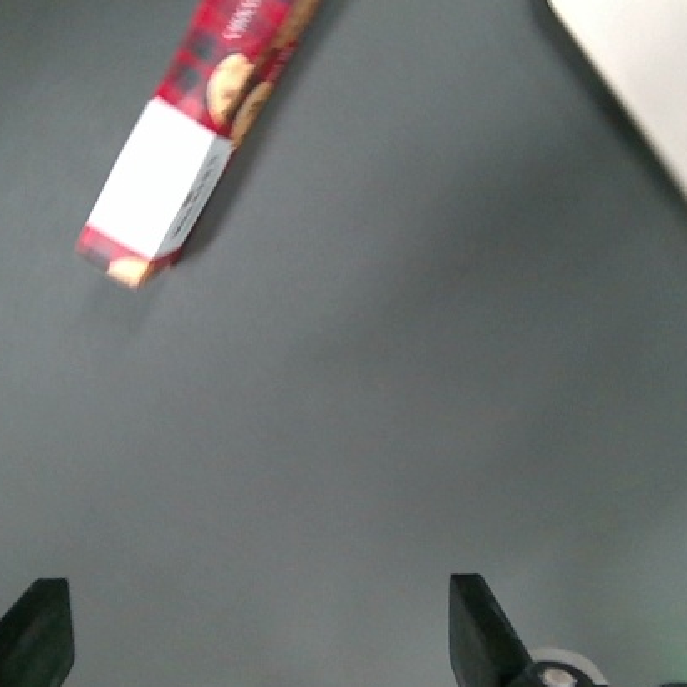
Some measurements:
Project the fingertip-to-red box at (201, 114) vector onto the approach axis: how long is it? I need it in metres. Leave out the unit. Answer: 0.213
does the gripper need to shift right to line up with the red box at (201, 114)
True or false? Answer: False.
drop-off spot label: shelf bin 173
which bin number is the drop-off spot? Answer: it's shelf bin 173.
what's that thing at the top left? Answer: it's a long red box with cookies pictured on it.
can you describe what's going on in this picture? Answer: a red cookie box with a white panel and a barcode lies on a plain grey surface. the edge of something pale shows in one corner, and two dark gripper fingers poke in from the bottom. nothing is being held between the fingers.
